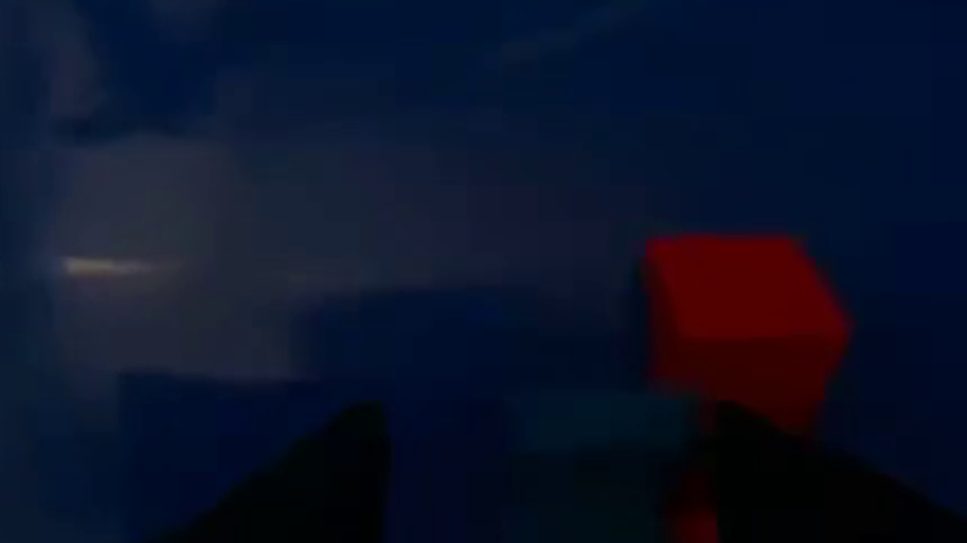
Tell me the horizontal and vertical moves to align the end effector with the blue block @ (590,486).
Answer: Right 0.7cm, down 0.7cm.
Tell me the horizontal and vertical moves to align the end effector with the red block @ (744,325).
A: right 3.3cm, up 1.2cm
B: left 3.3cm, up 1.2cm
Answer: A
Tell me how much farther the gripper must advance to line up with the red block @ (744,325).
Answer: 1.1cm.
